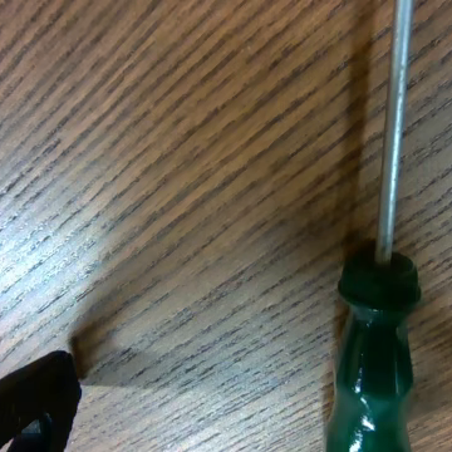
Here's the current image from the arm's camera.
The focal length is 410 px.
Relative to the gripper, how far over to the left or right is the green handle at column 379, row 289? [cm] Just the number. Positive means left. -2.0
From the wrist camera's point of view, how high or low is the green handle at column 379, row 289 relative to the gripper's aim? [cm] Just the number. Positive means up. 2.8
